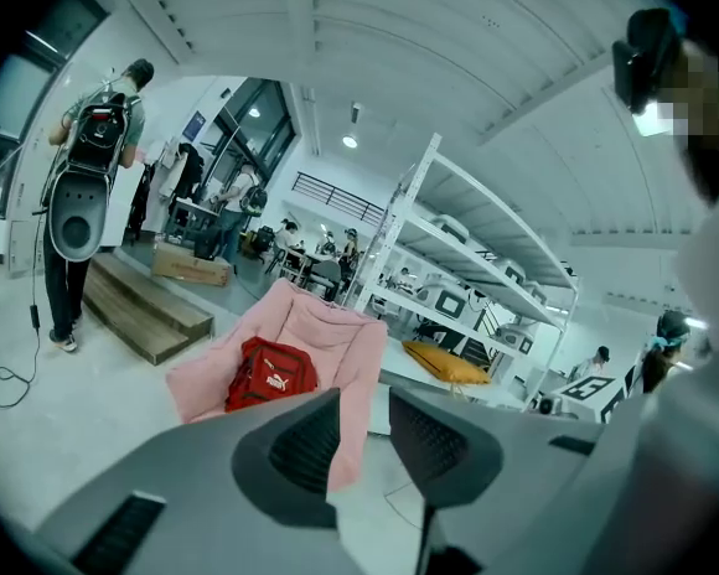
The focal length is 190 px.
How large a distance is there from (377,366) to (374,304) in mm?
2638

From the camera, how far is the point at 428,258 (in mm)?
1553

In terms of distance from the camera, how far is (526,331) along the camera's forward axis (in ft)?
4.518

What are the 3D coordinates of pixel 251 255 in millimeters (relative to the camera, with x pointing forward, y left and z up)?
(4711, 2981, 890)

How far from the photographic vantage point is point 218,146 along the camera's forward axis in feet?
9.221

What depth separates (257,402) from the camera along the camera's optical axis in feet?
1.582

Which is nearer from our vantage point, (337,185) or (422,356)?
(422,356)

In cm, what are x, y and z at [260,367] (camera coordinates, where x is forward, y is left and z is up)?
(57.9, 34.7, -27.8)

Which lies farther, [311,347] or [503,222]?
[503,222]

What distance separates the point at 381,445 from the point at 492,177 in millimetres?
3002

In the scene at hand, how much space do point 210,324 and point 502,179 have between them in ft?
11.383

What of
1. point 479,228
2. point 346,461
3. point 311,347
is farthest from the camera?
point 479,228

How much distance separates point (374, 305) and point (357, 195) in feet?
14.467

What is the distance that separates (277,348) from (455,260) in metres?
1.245

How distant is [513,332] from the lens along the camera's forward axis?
1460 mm

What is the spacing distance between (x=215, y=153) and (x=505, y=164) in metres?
4.915

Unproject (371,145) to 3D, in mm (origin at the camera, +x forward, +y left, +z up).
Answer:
(4931, -344, 4330)

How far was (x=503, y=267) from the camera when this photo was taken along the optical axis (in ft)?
4.042

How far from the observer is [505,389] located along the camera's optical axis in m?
1.439

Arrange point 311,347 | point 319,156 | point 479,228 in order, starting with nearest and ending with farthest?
point 311,347
point 479,228
point 319,156

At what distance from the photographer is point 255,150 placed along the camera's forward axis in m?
3.850

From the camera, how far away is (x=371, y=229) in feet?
20.434

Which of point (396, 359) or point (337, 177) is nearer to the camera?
point (396, 359)
